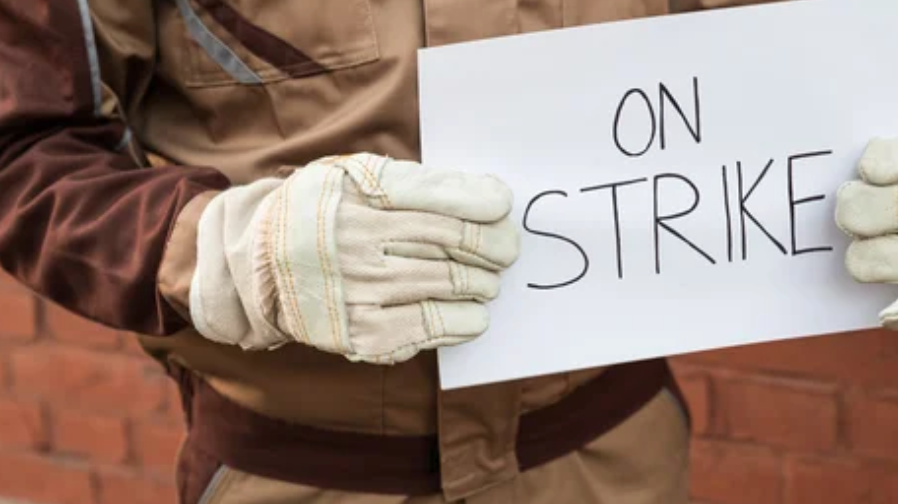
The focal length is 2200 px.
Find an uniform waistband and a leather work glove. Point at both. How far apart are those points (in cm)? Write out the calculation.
Uniform waistband: at (406, 451), depth: about 145.5 cm
Leather work glove: at (355, 260), depth: about 129.3 cm
Difference in the image plane: about 12.5 cm
Depth difference = 145.5 - 129.3 = 16.2 cm
Distance = sqrt(difference in the image plane^2 + depth difference^2) = sqrt(12.5^2 + 16.2^2) = 20.5 cm
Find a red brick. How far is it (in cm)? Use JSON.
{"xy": [830, 357], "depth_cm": 188.0}
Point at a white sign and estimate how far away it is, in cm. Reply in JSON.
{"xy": [676, 172], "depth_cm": 138.3}
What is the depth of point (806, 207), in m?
1.392
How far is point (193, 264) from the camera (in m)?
1.320
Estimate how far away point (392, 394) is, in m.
1.442
